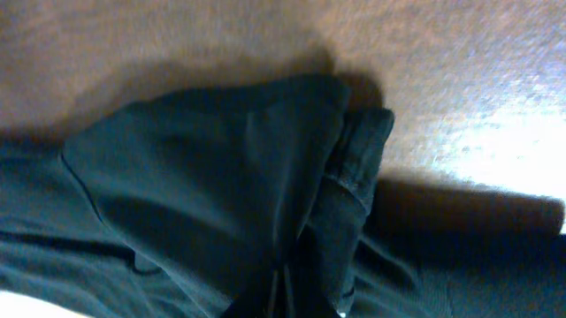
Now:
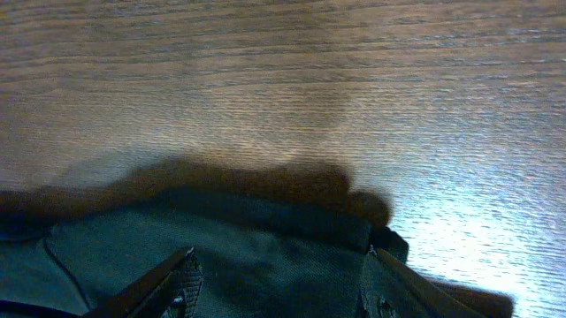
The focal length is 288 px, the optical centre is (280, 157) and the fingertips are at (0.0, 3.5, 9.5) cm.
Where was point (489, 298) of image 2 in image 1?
[529, 204]
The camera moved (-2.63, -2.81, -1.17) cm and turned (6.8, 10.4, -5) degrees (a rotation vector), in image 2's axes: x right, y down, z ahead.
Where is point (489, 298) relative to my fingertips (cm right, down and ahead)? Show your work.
Same point in image 1: (529, 204)
Lens distortion: small
With the camera's turn undone = (529, 204) rotated by (-6.8, -10.4, 5) degrees = (449, 249)
Parallax in y = 249 - 298 = -49 px
Pixels from centre = 249 - 157 = 92 px
Depth = (focal length · move down - pixels from centre · move ahead) / parallax = (288 · (-2.81) - 92 · (-1.17)) / (-49) = (-809.28 - (-107.64)) / (-49) = -701.64 / (-49) = 14.3 cm
Right of the camera ≈ 10.5 cm
Down from the camera ≈ 7.1 cm
From the fingertips = (right, down, depth) - fingertips = (10.5, 7.1, 14.3) - (0.0, 3.5, 9.5) = (10.5, 3.6, 4.8) cm
Between the fingers? no
